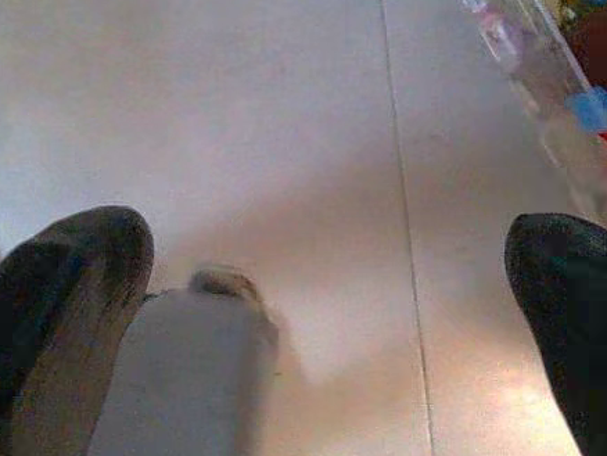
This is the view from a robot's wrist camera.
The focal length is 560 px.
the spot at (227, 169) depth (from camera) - 0.614 m
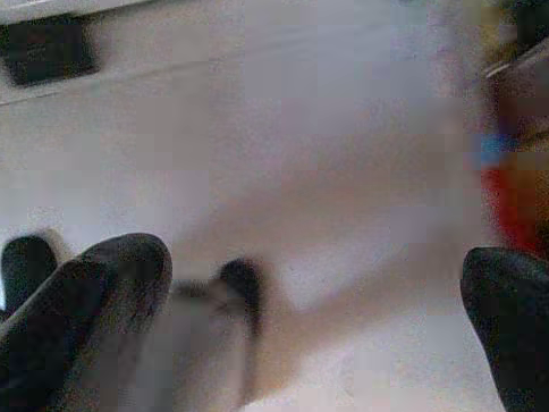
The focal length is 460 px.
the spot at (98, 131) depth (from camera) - 0.595 m
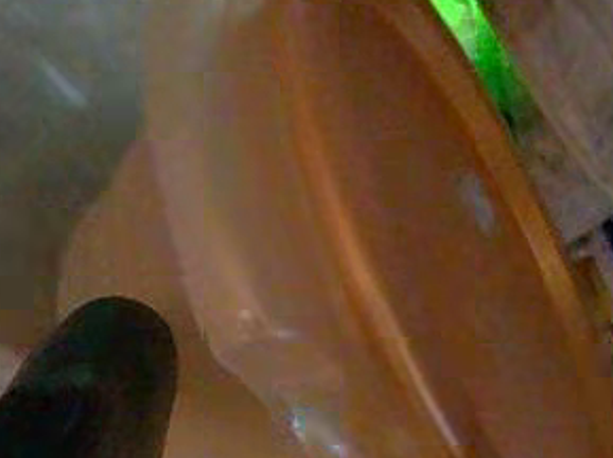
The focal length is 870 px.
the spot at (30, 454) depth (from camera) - 0.067 m
